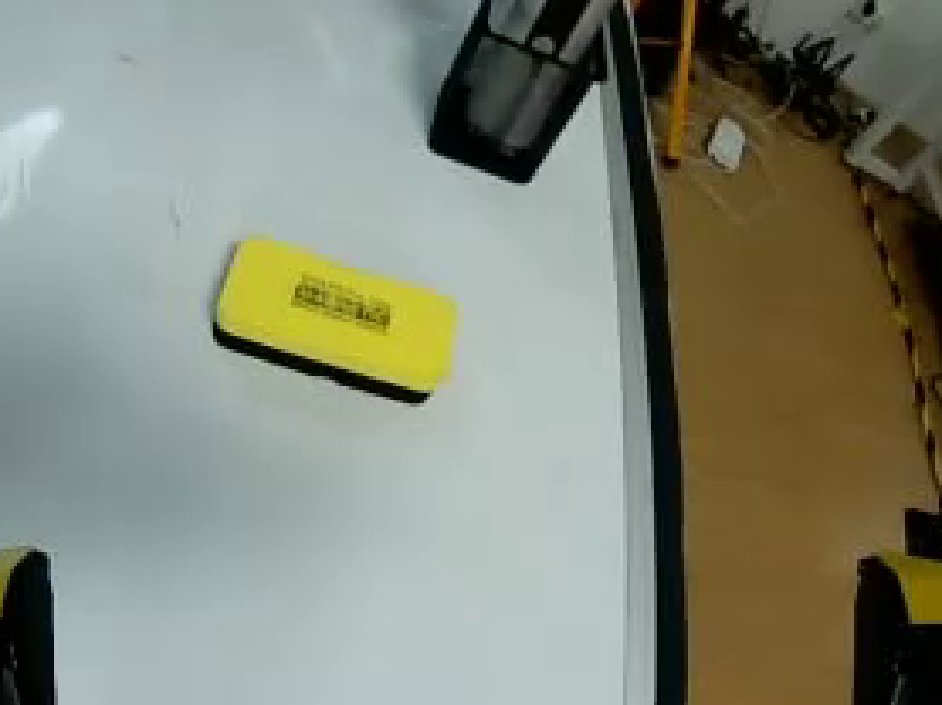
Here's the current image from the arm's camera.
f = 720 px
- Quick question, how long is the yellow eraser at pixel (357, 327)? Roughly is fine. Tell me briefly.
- Probably 110 millimetres.
